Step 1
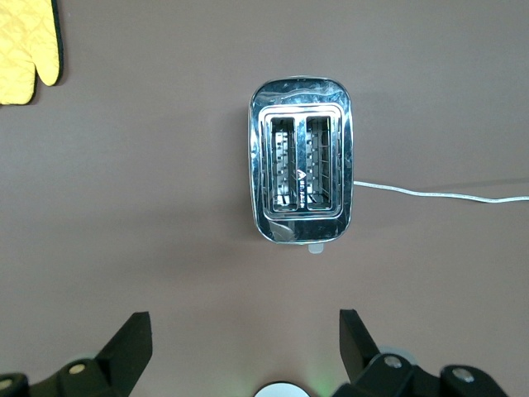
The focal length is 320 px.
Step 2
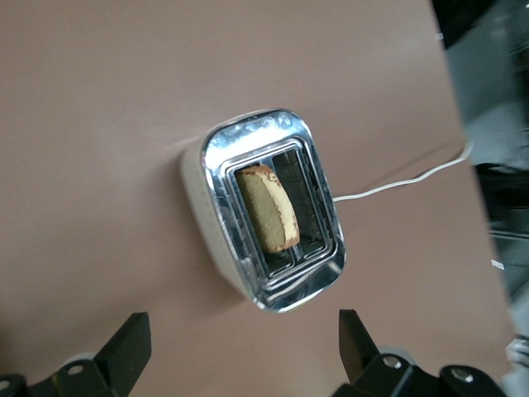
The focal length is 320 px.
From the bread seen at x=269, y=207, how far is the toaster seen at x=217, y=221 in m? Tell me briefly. Around 0.063 m, point to point.
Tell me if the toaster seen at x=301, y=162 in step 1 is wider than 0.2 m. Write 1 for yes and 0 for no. 0
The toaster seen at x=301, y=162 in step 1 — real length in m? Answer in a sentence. It comes to about 0.247 m.
